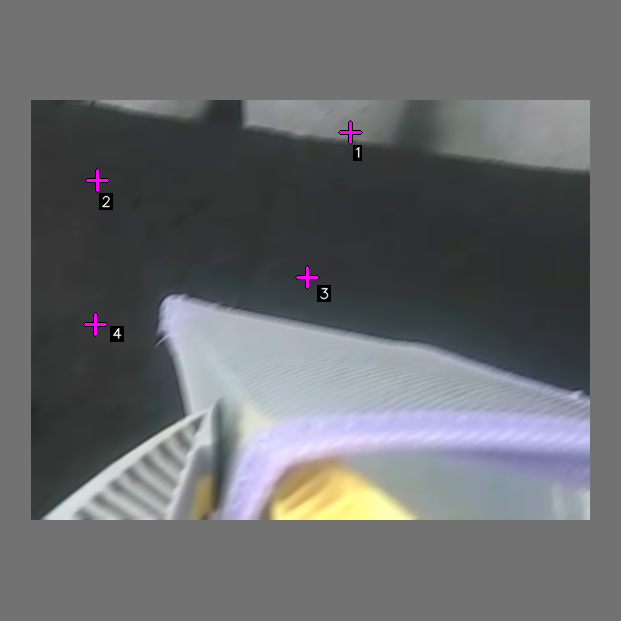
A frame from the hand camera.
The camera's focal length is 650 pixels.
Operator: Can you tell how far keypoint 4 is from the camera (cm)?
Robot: 34.2cm
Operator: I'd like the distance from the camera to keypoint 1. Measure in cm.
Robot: 50.6cm
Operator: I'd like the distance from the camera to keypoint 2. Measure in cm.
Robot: 40.3cm
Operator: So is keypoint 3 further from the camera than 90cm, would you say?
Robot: no
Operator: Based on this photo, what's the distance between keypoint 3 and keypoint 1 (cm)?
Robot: 18.7cm
